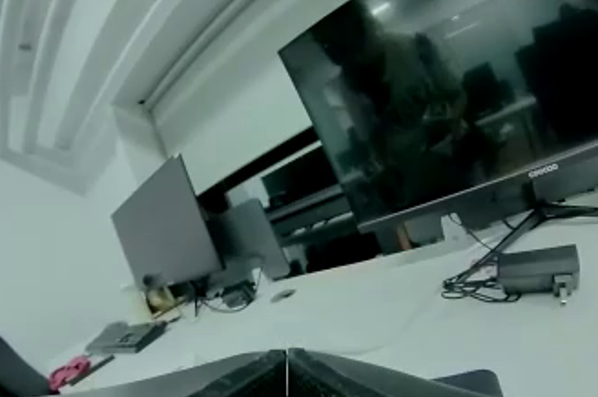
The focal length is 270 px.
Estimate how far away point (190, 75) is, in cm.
111.9
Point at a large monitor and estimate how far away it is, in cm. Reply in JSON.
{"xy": [502, 75], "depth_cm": 28.7}
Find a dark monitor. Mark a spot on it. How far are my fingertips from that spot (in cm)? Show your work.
Where the fingertips would meet: at (268, 349), depth ~ 10.7 cm
Dark monitor: at (161, 232), depth ~ 86.0 cm
Forward = object depth - fingertip depth = 86.0 - 10.7 = 75.3 cm
Right of the fingertips ~ -40.2 cm
Down from the fingertips ~ -1.4 cm
Total distance = sqrt(forward**2 + right**2 + down**2) = sqrt(75.3**2 + (-40.2)**2 + (-1.4)**2) = 85.4 cm
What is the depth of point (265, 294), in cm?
72.2
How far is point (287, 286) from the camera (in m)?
0.710
